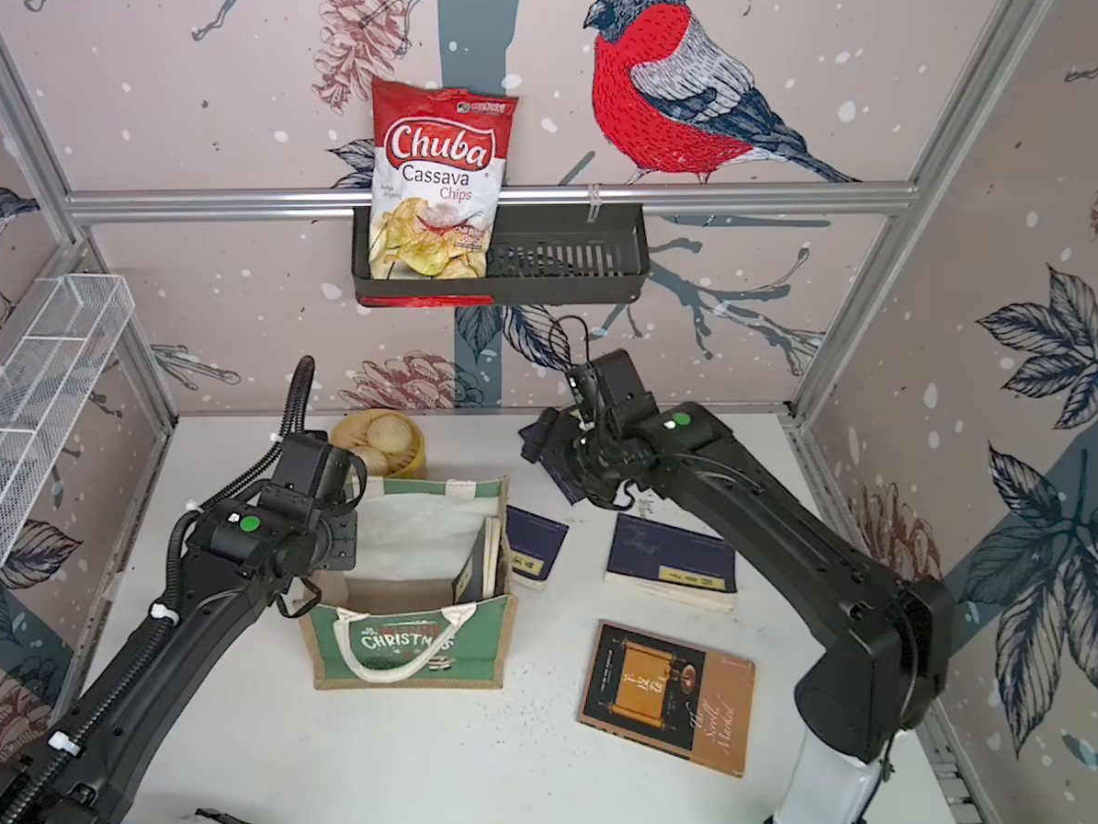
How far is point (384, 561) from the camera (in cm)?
96.7
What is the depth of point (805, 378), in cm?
122.1
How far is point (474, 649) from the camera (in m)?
0.837
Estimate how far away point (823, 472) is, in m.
1.207
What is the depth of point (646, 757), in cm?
84.5
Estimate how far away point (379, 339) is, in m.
1.171
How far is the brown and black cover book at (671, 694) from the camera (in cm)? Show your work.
Opposite edges: (656, 749), (686, 640)
Physical size ≈ 15.3 cm
Apparent size = √((686 - 656)² + (749 - 640)²) = 113 px
Focal length ≈ 670 px
Distance from the camera = focal length · physical size / apparent size = 670 · 15.3 / 113 = 90.7 cm
